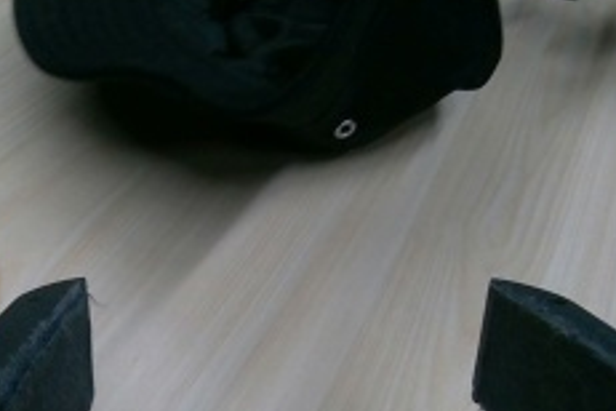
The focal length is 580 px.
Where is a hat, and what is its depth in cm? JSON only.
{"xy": [236, 33], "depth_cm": 31.5}
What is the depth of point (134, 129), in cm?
29.0
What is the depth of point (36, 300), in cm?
9.2
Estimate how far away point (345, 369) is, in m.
0.207
